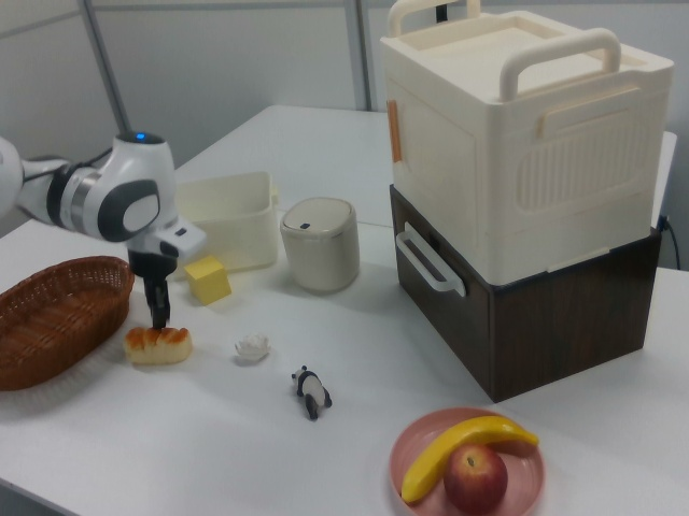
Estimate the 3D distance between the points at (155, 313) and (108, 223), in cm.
22.5
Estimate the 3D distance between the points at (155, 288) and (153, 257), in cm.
6.0
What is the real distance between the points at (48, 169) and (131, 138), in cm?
12.0
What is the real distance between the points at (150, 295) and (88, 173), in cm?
25.3
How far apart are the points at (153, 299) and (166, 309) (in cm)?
3.8
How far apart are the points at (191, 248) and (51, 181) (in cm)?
21.8
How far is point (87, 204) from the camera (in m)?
0.881
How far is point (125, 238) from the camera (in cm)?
92.0
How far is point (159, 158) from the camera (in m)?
0.950
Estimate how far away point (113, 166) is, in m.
0.911
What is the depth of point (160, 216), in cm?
99.4
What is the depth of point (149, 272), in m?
1.041
